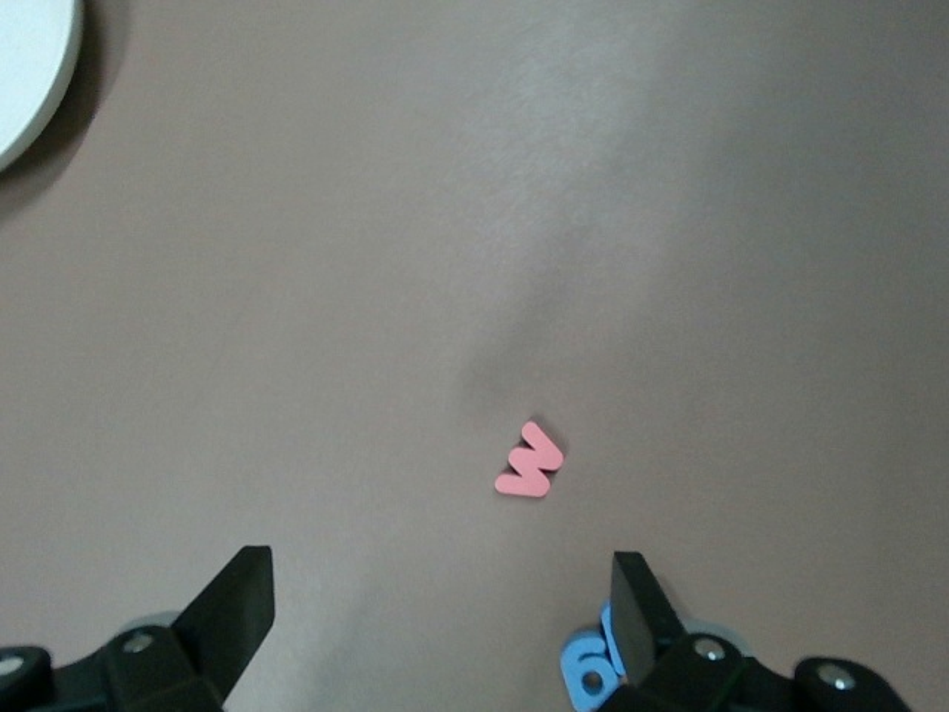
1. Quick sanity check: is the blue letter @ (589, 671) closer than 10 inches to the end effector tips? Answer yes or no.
yes
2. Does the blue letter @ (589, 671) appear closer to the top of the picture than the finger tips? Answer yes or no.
no
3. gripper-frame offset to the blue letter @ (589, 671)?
2.4 inches to the right, 3.6 inches down, 3.8 inches forward
